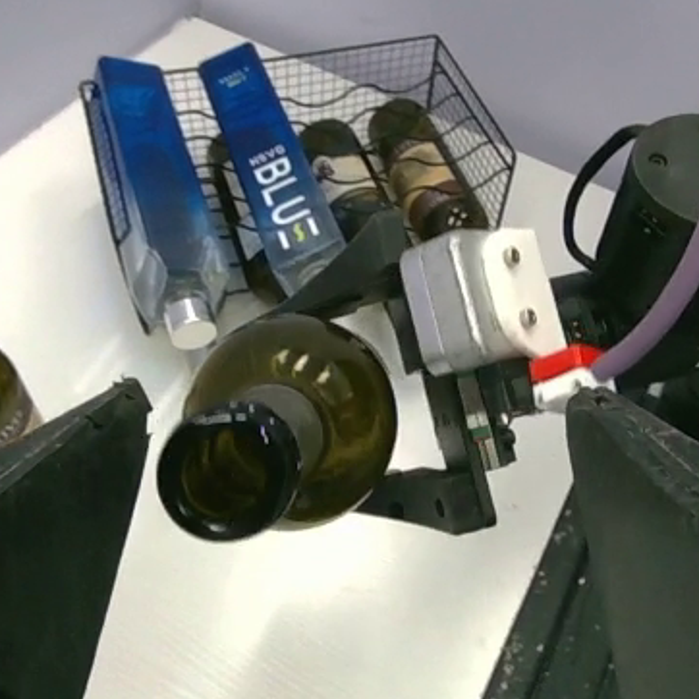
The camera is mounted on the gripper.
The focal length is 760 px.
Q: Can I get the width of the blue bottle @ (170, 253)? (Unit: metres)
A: around 0.077 m
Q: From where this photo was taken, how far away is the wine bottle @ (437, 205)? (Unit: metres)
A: around 0.763 m
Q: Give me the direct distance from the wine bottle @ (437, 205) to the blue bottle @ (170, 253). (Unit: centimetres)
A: around 29.7 cm
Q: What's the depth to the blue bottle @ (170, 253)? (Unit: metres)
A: around 0.562 m
